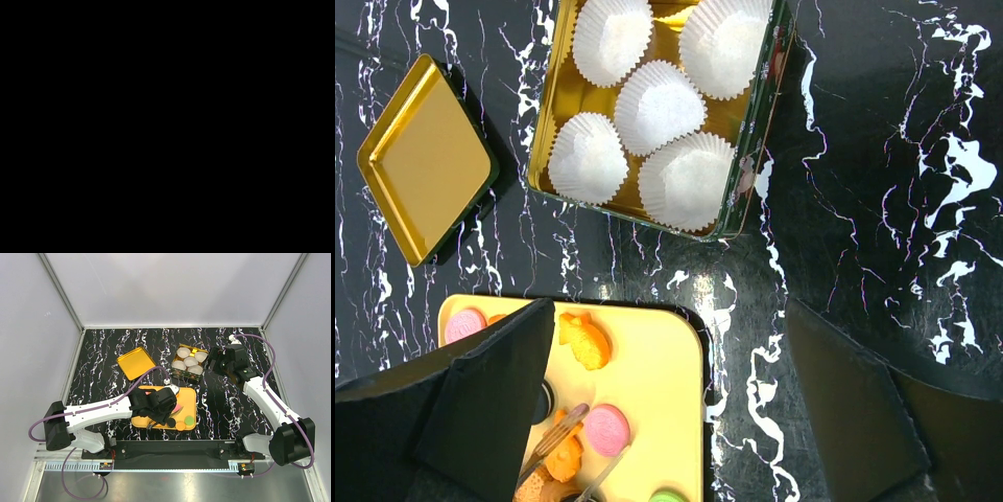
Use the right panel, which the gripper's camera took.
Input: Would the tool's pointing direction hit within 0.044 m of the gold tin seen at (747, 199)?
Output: no
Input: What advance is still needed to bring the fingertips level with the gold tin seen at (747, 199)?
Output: 0.143 m
